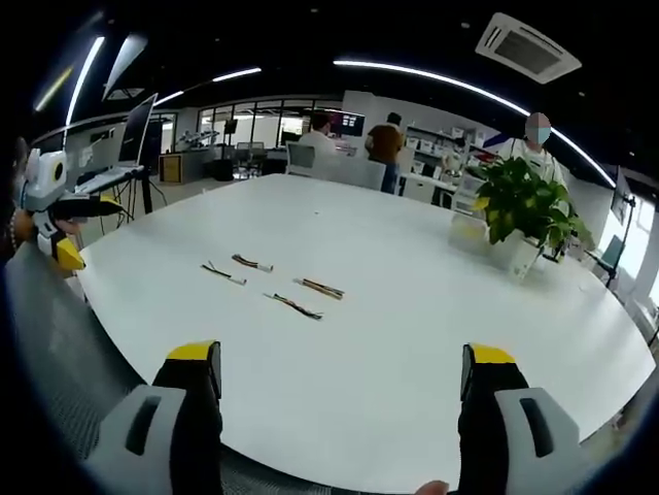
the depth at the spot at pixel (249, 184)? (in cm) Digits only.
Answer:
91.5
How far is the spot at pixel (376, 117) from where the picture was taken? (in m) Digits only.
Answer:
4.708
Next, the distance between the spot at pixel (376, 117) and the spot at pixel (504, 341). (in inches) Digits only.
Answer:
225.6
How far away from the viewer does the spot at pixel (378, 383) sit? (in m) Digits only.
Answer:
0.196
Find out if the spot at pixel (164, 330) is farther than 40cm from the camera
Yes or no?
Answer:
No.
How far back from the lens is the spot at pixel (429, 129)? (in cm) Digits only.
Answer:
451.3
